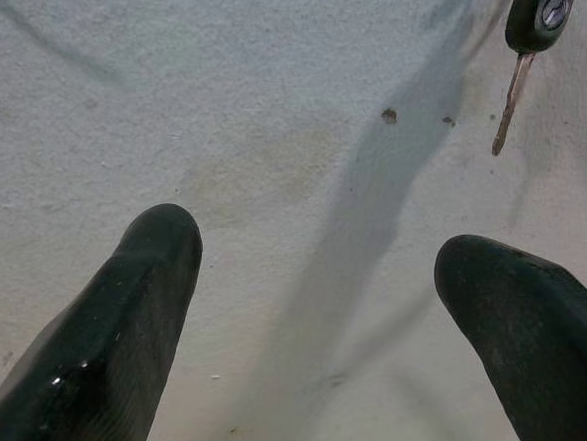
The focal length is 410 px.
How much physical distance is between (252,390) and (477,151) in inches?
7.70

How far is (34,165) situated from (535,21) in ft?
0.70

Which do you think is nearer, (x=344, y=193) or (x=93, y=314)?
(x=93, y=314)

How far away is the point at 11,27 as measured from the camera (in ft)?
0.44

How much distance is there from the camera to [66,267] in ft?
0.59

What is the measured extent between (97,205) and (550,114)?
0.759 feet

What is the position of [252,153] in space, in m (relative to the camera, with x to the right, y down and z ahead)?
(-0.018, -0.030, 0.180)

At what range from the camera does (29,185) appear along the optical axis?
0.526ft

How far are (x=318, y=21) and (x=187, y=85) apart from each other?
58 millimetres

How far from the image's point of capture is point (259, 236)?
0.665 feet

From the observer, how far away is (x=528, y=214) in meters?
0.24

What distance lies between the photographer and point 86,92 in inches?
5.90

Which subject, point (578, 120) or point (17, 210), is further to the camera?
point (578, 120)

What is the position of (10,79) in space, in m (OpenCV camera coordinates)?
(-0.099, -0.049, 0.141)

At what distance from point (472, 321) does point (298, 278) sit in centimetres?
13.9

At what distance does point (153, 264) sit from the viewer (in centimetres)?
7.2

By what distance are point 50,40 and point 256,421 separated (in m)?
0.24

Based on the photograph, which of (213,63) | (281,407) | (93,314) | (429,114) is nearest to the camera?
(93,314)

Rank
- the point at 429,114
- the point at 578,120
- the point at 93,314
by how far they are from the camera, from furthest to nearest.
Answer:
the point at 578,120 → the point at 429,114 → the point at 93,314

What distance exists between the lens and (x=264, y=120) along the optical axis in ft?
0.57

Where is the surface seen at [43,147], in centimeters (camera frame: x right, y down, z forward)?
(-9.7, -2.8, 15.5)

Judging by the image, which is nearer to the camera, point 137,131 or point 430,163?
point 137,131

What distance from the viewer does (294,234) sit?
8.18 inches
